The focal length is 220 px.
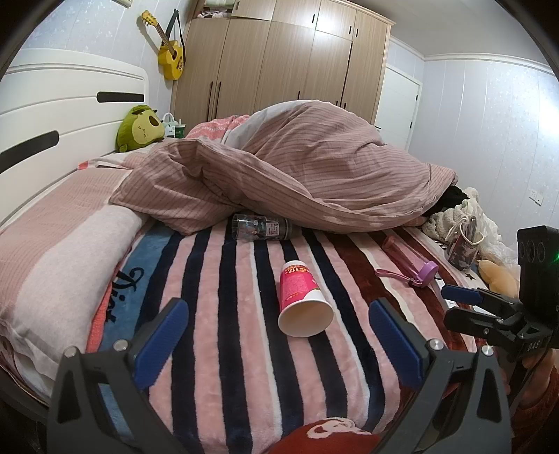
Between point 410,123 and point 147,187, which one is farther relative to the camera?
point 410,123

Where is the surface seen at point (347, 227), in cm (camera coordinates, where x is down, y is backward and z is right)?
(-2.3, -52.8, 17.5)

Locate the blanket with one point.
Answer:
[223, 297]

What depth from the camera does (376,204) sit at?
1.821 feet

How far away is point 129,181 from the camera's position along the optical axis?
0.40 meters

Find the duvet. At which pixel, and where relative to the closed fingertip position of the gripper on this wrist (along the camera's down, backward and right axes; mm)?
(300, 168), offset (-228, -457, 64)

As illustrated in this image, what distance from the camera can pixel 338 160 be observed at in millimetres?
560

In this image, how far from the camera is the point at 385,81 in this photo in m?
2.16

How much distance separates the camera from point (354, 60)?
5.257 ft

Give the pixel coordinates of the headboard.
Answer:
(63, 104)

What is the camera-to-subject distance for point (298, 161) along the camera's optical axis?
582 mm

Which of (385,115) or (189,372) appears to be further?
(385,115)

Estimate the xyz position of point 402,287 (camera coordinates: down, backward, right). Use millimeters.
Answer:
(122, -437, 293)

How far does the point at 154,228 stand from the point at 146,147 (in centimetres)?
66.6

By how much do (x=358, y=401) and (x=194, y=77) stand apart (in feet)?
8.04

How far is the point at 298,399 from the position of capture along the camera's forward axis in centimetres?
22.7

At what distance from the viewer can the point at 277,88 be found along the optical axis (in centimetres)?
175.8

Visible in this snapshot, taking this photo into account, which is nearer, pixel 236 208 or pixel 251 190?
pixel 251 190

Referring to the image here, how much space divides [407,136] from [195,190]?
3.45 metres

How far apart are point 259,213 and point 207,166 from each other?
20.0 centimetres
